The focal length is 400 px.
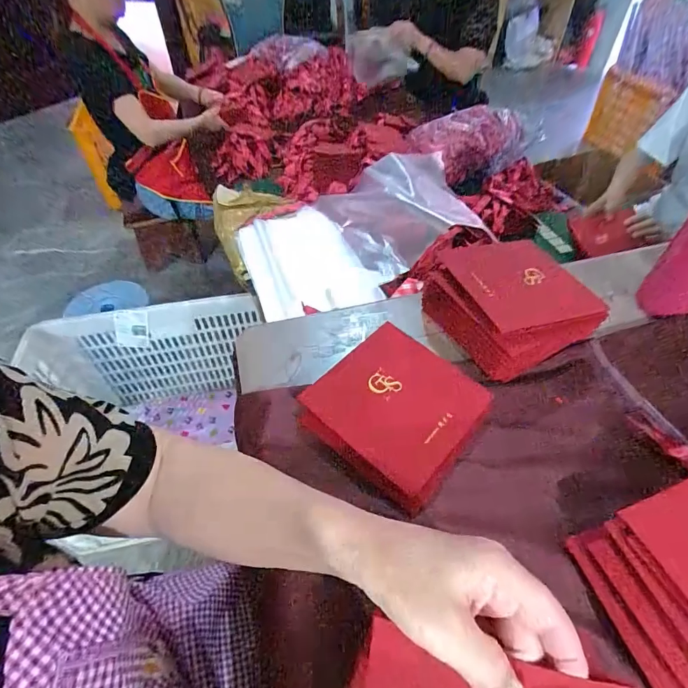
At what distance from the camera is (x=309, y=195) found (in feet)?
3.754

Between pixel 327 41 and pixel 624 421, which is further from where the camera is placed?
pixel 327 41

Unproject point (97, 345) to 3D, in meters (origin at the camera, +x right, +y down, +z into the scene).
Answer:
(-0.672, 0.005, 1.080)

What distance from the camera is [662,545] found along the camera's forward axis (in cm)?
28.1

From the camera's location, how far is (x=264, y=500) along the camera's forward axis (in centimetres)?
27.9

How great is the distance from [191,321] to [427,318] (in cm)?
81.0

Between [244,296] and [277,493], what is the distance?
0.806m

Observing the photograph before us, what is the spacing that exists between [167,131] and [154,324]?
0.722m

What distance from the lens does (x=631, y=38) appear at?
1985mm

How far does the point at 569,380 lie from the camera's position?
16.61 inches

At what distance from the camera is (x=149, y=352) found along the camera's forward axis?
114.0 centimetres

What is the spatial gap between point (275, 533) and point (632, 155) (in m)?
1.354

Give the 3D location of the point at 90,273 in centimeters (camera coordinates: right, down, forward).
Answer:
(-117.5, -32.9, 183.7)

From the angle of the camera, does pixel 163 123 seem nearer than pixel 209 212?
Yes

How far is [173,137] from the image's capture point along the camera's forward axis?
1346 millimetres

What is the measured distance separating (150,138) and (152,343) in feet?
2.497

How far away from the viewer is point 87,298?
128.0cm

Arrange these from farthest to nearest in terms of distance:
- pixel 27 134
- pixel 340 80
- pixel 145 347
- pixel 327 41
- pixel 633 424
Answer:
pixel 27 134
pixel 340 80
pixel 327 41
pixel 145 347
pixel 633 424

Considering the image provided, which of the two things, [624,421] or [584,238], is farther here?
[584,238]

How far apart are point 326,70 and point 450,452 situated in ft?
5.568

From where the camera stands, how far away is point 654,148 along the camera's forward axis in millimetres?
1062

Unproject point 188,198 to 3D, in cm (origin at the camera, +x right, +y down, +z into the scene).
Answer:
(-58.9, -55.2, 150.0)

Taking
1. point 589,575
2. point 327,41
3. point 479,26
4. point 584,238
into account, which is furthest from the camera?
point 327,41
